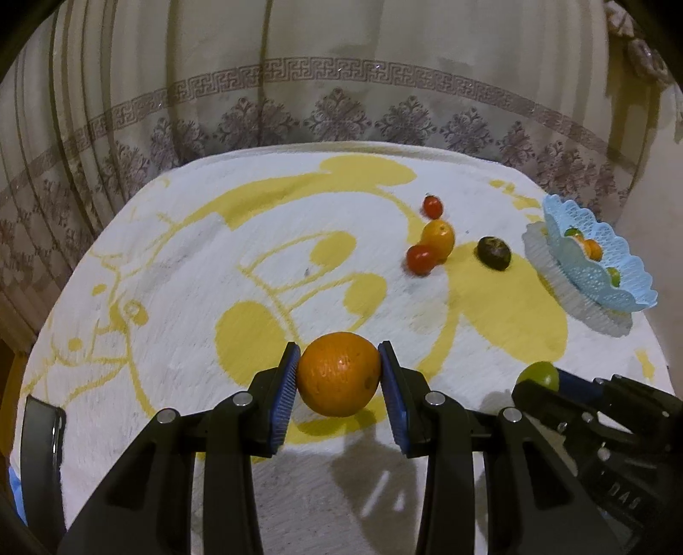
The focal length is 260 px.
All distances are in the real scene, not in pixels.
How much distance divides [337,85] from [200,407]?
0.55m

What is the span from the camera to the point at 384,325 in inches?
7.76

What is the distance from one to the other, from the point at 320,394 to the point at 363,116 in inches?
21.40

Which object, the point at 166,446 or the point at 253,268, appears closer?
the point at 166,446

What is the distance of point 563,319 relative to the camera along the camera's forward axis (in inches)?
7.57

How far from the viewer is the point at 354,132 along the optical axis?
0.50 meters

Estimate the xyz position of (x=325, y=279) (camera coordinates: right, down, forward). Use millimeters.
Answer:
(-11, -2, 227)

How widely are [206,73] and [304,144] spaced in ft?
0.87

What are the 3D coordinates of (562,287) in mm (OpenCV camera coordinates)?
(256, 7, 218)

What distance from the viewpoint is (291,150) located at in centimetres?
43.5

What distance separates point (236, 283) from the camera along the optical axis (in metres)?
0.22

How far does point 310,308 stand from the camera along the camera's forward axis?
8.07 inches

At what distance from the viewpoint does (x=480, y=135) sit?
0.50 m

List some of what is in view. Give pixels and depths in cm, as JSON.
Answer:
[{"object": "green fruit", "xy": [538, 375], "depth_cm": 10.8}, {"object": "dark fruit", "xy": [494, 253], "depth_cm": 23.6}, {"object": "small orange fruit", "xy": [438, 238], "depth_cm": 22.7}, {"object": "patterned curtain", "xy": [299, 85], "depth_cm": 39.1}]

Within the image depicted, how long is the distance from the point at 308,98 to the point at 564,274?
517mm

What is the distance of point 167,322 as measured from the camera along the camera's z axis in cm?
18.3

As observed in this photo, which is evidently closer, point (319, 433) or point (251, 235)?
point (319, 433)

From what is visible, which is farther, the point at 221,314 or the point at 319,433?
the point at 221,314
